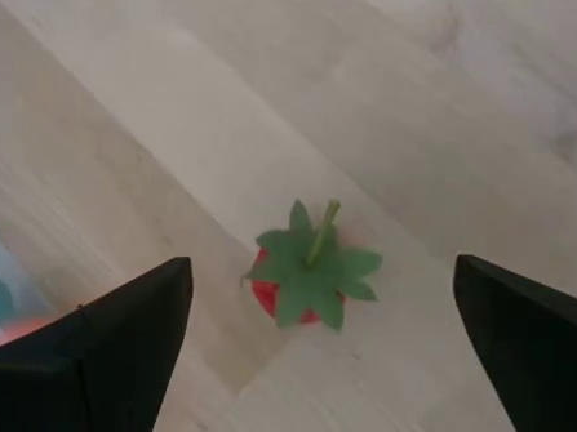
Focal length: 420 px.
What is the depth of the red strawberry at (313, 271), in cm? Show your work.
Physical size ≈ 3.5 cm
Endpoints: (278, 228), (344, 308)
Size in pixels = √((344 - 278)² + (308 - 228)²) = 104 px
Distance from the camera = focal length · physical size / size in pixels = 420 · 3.5 / 104 = 14.1 cm
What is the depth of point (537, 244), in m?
0.132
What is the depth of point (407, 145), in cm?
14.2
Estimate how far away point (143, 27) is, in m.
0.169
